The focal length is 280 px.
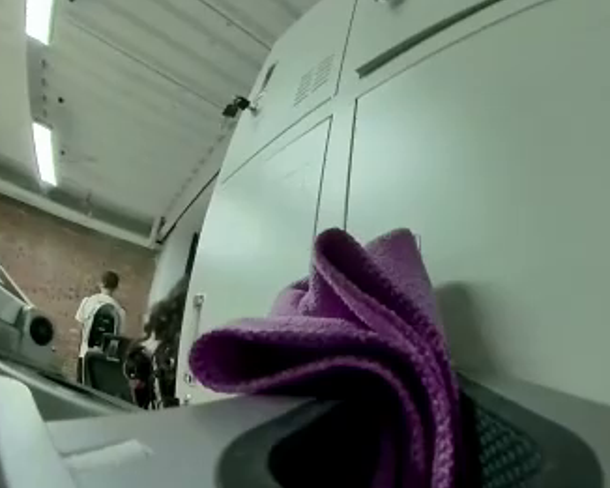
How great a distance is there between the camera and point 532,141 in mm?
98

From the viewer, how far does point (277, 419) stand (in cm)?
7.4

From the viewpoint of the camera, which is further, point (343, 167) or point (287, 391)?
point (343, 167)

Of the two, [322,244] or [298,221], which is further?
[298,221]

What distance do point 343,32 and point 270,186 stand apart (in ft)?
0.771

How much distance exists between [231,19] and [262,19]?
20.9 cm

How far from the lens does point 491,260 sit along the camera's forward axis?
0.337ft

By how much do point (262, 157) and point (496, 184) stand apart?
30.2 cm

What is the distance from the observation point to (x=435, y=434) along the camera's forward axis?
0.077 meters

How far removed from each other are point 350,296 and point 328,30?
45.1 centimetres

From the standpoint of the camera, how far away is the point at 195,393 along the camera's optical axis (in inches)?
12.70

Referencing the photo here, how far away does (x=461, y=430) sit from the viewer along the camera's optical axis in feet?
0.250

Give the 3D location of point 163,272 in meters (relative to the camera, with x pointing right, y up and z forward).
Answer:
(-1.914, -0.375, 3.973)

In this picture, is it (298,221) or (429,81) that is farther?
(298,221)

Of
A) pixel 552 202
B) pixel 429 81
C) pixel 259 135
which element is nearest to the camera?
pixel 552 202

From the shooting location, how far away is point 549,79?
0.315 ft

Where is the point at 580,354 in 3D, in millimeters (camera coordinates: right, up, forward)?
(92, -42, 64)

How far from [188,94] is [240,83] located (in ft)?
1.616

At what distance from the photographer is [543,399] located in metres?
0.058

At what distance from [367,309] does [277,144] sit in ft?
0.947

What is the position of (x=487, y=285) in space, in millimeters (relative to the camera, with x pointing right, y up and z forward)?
(75, -19, 101)

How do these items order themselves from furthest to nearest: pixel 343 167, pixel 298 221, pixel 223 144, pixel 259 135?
1. pixel 223 144
2. pixel 259 135
3. pixel 298 221
4. pixel 343 167

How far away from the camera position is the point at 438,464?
73 mm
